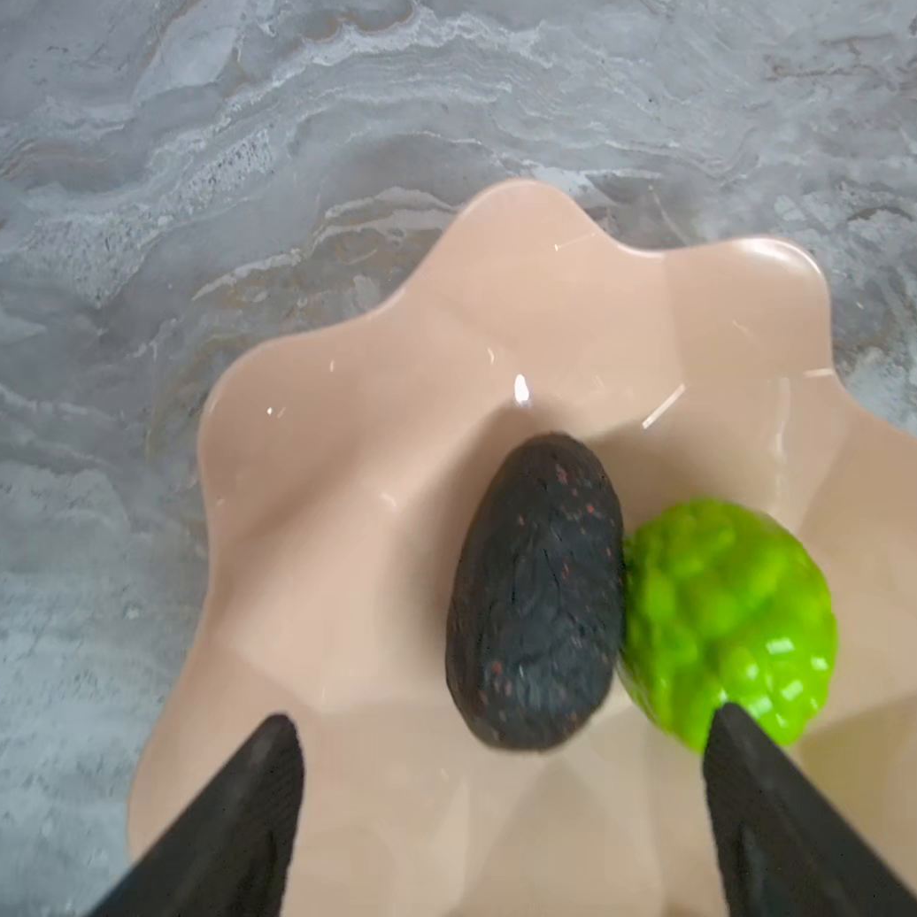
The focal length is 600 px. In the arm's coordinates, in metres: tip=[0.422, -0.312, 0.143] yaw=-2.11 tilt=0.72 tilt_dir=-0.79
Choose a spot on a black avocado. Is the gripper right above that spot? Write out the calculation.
Black avocado: at (534, 589)
Where the gripper would land: (427, 642)
Error right in the picture ≈ 0.026 m
Error up in the picture ≈ 0.018 m
Picture right, in the arm's axes = (cos(yaw), sin(yaw)) = (cos(-2.11), sin(-2.11)) = (-0.513, -0.858)
Picture up, in the arm's axes = (-sin(yaw), cos(yaw)) = (0.858, -0.513)
Move = error right · picture right + error up · picture up = 0.026 · (-0.513, -0.858) + 0.018 · (0.858, -0.513) = (0.002, -0.032) m
New position = tip + move = (0.422, -0.312) + (0.002, -0.032) = (0.424, -0.344) m
Distance to move = √(0.002² + (-0.032)²) = 0.032 m
Lined up (within 0.02 m)? 0.032 ≥ 0.02, so no
